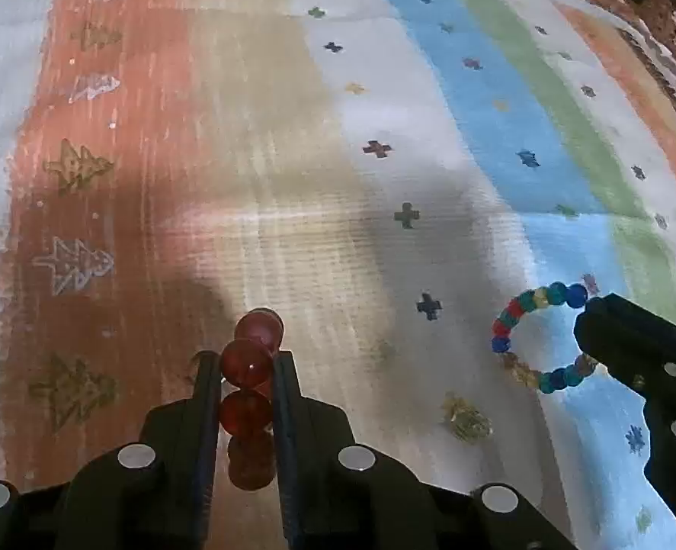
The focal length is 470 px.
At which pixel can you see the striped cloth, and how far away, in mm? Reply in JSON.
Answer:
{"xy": [100, 180], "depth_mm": 236}

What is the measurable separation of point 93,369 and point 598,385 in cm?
30.4

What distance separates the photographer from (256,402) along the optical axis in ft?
0.361

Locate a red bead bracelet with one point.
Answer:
(248, 390)

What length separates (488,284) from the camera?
280 mm

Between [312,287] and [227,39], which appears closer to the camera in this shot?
[312,287]

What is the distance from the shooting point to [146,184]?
0.802 ft

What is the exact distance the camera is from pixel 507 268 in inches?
11.32

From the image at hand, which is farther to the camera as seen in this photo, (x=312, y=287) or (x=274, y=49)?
(x=274, y=49)

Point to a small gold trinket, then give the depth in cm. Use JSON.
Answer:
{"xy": [466, 416], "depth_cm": 24.0}

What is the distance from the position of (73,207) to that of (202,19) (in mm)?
202

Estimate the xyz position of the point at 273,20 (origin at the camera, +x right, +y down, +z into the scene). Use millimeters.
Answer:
(-46, -211, 347)

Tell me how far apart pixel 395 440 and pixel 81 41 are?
1.119 feet

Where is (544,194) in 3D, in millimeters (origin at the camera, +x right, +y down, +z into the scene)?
(163, -60, 338)

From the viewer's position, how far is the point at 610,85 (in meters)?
0.503

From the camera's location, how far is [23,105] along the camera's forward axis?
0.241 meters

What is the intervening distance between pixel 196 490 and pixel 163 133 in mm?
247

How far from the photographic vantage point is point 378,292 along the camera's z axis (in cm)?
25.8

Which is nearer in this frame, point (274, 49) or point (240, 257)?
point (240, 257)

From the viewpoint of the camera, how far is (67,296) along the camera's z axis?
0.202 meters
